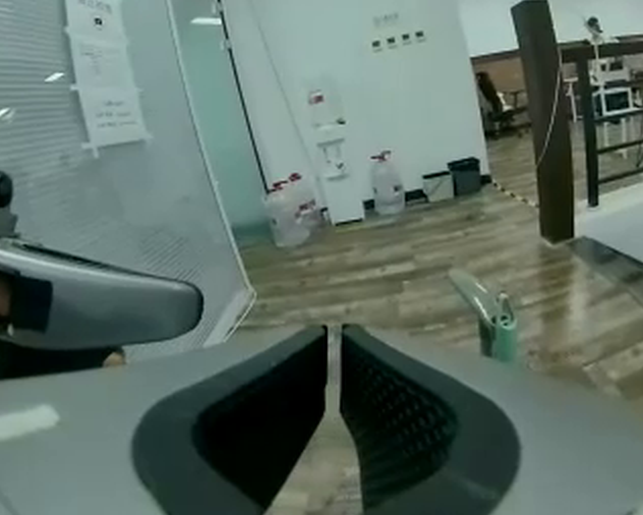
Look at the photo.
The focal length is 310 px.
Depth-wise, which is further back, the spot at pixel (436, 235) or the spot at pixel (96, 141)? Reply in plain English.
The spot at pixel (436, 235) is more distant.

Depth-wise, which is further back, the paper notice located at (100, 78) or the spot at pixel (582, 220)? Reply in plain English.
The spot at pixel (582, 220) is more distant.

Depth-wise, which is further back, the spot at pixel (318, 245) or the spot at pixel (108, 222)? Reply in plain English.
The spot at pixel (318, 245) is more distant.

